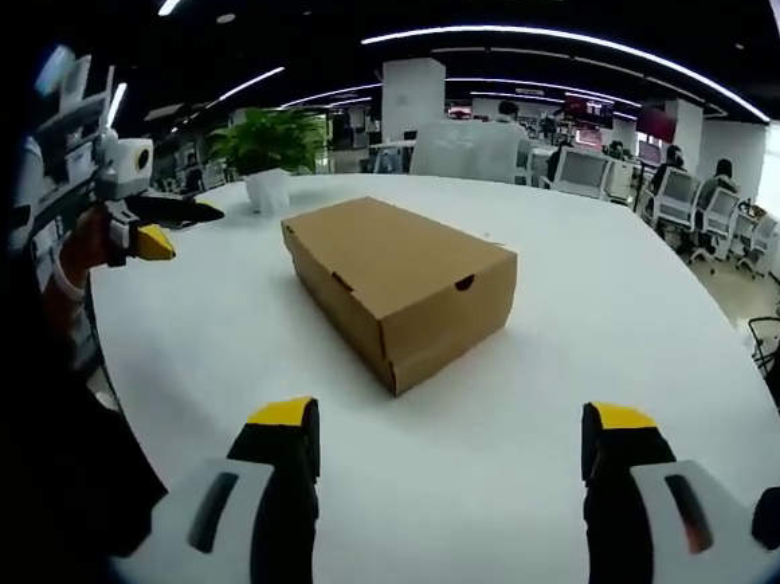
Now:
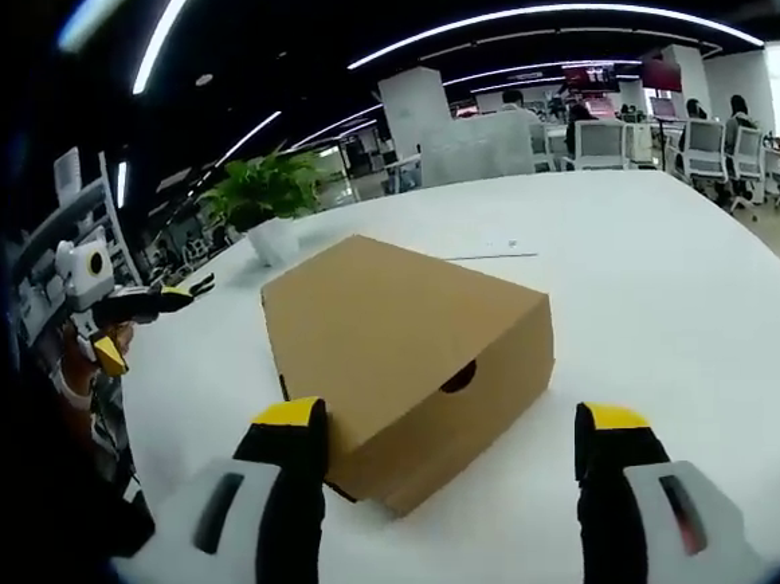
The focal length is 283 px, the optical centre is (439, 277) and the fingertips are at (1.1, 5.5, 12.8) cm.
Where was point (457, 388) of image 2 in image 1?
[463, 288]
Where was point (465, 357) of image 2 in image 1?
[466, 274]
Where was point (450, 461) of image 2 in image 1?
[436, 357]
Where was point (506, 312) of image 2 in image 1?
[487, 256]
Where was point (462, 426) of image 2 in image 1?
[452, 326]
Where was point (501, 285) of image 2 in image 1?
[486, 245]
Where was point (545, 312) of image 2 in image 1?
[513, 266]
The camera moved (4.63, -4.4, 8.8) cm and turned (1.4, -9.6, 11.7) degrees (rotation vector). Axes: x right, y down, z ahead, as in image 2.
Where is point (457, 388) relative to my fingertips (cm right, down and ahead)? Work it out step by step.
Match in image 1: (463, 288)
Lens distortion: small
Corrected for the turn = (463, 288) rotated by (-1.4, 9.6, -11.7) degrees = (514, 285)
Disparity in y = 285 - 388 = -103 px
Pixels from centre = 285 - 277 = 8 px
Depth = (focal length * move down - pixels from centre * move ahead) / disparity = (283 * (-4.4) - 8 * 8.8) / (-103) = (-1245.2 - 70.4) / (-103) = -1315.6 / (-103) = 12.8 cm
Right of the camera: about 0.9 cm
Down from the camera: about 5.3 cm
From the fingertips = (right, down, depth) - fingertips = (0.9, 5.3, 12.8) - (1.1, 5.5, 12.8) = (-0.2, -0.2, 0.0) cm
Between the fingers? yes
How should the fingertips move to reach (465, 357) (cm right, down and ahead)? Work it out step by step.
Match in image 1: (466, 274)
Lens distortion: small
Corrected for the turn = (466, 274) rotated by (-1.4, 9.6, -11.7) degrees = (514, 270)
Disparity in y = 270 - 357 = -87 px
Pixels from centre = 270 - 277 = -7 px
Depth = (focal length * move down - pixels from centre * move ahead) / disparity = (283 * (-4.4) - (-7) * 8.8) / (-87) = (-1245.2 - (-61.6)) / (-87) = -1183.6 / (-87) = 13.6 cm
Right of the camera = (x - centre x) * depth / focal length = (465 - 439) * 13.6 / 283 = 1.2 cm
Down from the camera = (y - centre y) * depth / focal length = (357 - 277) * 13.6 / 283 = 3.8 cm
From the fingertips = (right, down, depth) - fingertips = (1.2, 3.8, 13.6) - (1.1, 5.5, 12.8) = (0.1, -1.7, 0.8) cm
Between the fingers? maybe
